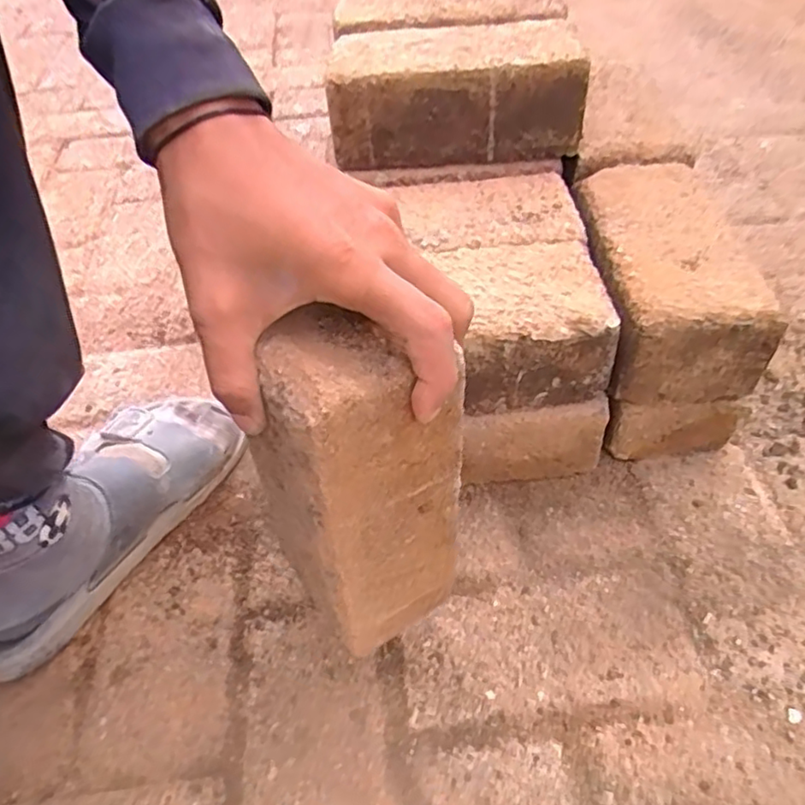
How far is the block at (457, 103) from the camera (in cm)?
54.2
